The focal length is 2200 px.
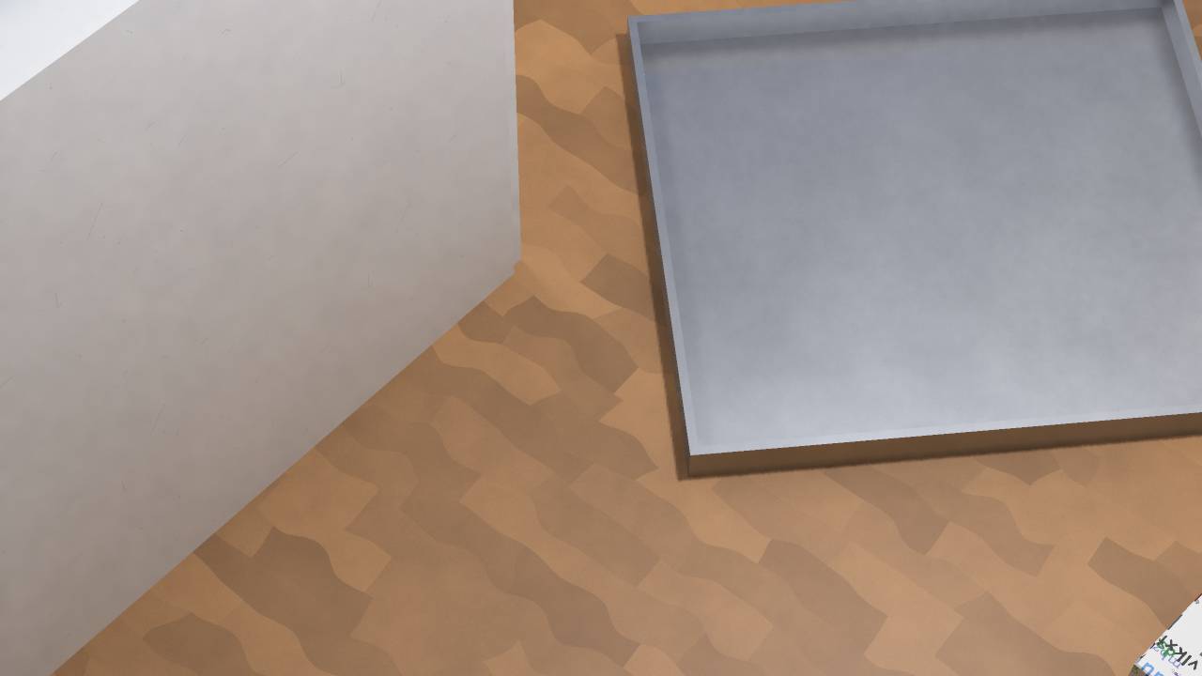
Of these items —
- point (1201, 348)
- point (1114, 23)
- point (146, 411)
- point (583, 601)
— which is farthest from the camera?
point (1114, 23)

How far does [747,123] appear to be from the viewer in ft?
3.814

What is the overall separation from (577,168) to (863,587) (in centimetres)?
27.5

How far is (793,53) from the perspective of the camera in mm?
1188

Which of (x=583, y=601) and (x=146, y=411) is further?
(x=583, y=601)

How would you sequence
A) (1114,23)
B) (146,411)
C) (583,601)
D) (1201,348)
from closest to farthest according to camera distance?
(146,411) < (583,601) < (1201,348) < (1114,23)

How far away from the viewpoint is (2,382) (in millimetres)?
823

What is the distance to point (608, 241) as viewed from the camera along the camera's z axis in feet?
3.689

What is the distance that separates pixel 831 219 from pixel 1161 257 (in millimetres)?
168

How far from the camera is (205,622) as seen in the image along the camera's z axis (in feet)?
3.308

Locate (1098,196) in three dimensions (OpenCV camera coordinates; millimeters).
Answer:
(257, -73, 1140)

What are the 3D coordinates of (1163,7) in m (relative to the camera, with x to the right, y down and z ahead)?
(0.308, -0.181, 1.206)

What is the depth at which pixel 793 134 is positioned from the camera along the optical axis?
1.159 metres

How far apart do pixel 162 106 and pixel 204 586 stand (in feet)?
0.984

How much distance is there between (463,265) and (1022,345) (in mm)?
279

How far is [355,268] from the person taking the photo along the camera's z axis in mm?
981

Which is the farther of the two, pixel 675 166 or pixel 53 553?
pixel 675 166

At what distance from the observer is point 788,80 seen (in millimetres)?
1178

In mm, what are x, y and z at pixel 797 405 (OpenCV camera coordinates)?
(96, 33, 1071)

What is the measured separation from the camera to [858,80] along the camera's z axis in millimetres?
1179

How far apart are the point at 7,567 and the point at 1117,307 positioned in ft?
1.808

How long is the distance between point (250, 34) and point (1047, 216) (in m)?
0.485
